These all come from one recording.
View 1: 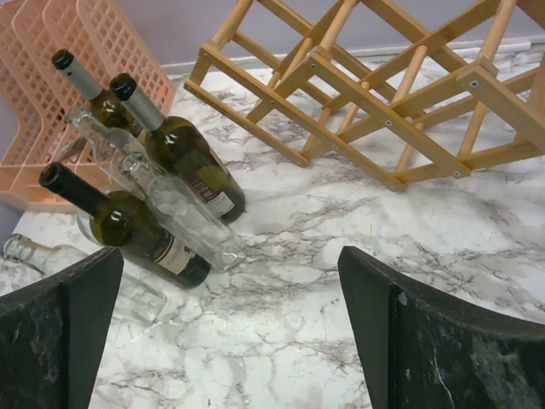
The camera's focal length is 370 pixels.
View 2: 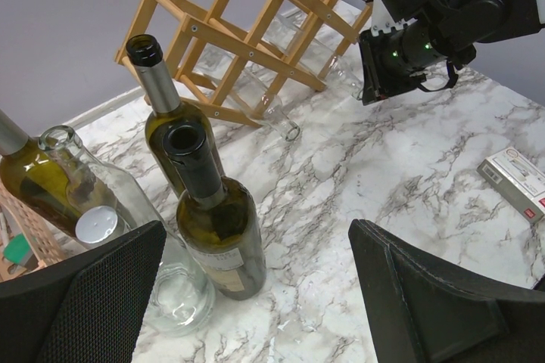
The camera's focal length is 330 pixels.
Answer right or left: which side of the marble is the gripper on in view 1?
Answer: left
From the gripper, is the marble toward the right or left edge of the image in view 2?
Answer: right
